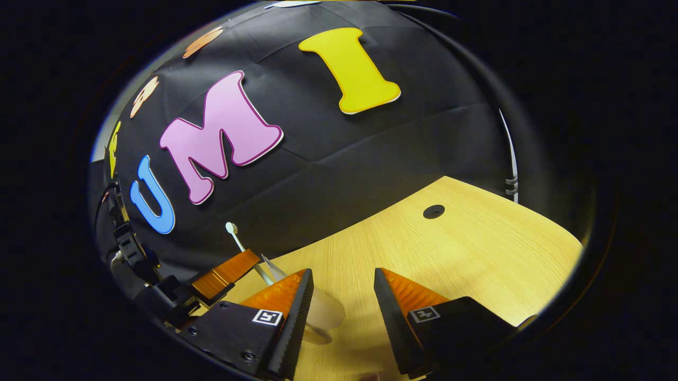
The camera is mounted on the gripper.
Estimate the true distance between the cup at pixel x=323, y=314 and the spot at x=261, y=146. Approx. 0.411 m.
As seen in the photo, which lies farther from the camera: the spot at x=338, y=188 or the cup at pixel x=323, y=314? The spot at x=338, y=188.
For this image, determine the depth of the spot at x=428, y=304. Approx. 0.073 m.
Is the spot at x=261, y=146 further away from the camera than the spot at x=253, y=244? No.
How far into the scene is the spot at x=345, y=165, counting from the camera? Approx. 0.423 m.
